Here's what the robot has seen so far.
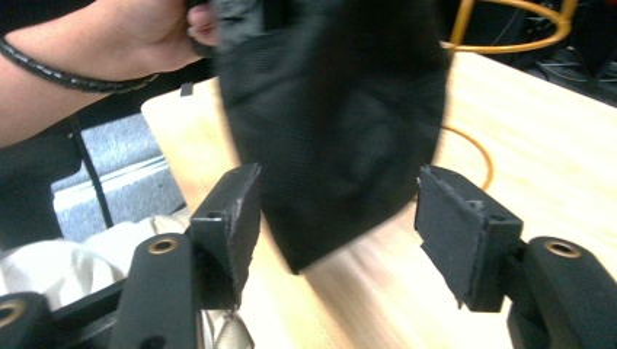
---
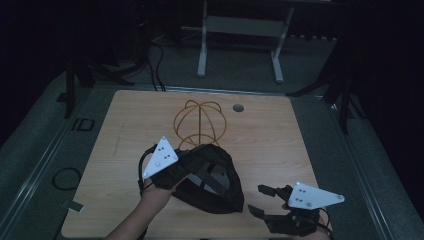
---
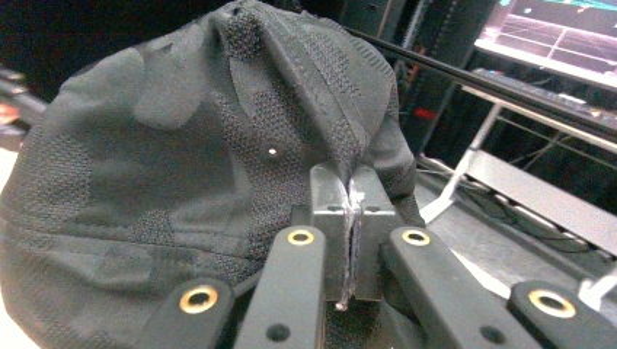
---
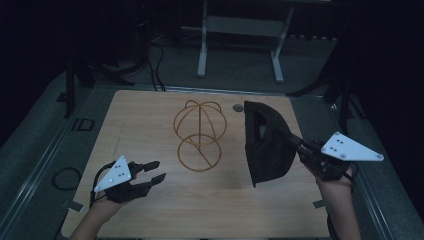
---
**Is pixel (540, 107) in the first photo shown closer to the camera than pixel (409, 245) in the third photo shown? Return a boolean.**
false

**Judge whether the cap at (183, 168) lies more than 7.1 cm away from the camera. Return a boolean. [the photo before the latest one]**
true

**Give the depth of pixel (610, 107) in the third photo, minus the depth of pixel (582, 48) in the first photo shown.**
-28.8 cm

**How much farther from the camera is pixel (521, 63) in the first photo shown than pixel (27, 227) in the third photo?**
156.7 cm

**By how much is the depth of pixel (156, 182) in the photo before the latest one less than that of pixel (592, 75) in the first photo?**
130.8 cm

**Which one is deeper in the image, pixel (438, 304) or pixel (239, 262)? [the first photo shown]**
pixel (438, 304)

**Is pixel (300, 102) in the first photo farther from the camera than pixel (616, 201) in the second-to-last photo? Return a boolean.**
false

